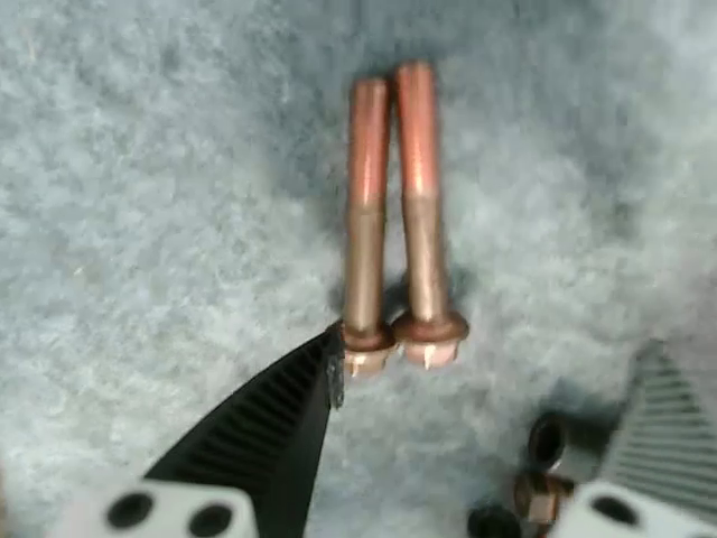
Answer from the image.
**Question:** Camera-to-spot at 347,298 range? Measure in millimeters.
**Answer:** 139 millimeters

**Question:** I'm trying to figure out if the spot at 435,263 or the spot at 418,471 is closer to the camera. Which?
**Answer:** The spot at 435,263

**Question:** I'd like to know the distance between the spot at 435,263 and the spot at 487,378. Measure in millimeters.
**Answer:** 44 millimeters

**Question:** What's the distance from my viewpoint to the spot at 556,388? Measure in millimeters.
**Answer:** 157 millimeters

**Question:** Which is nearer to the camera, would you say: the spot at 78,108 or the spot at 487,378?
**Answer:** The spot at 78,108

**Question:** does the spot at 415,371 exceed 350 millimeters in distance from the camera
True or false?
**Answer:** False

**Question:** Judging from the image, how far is the spot at 78,108 from the spot at 415,371? Measure in millimeters.
**Answer:** 115 millimeters

**Question:** Estimate the true distance between the spot at 418,471 and the spot at 347,298. Measure in millimeters.
**Answer:** 72 millimeters

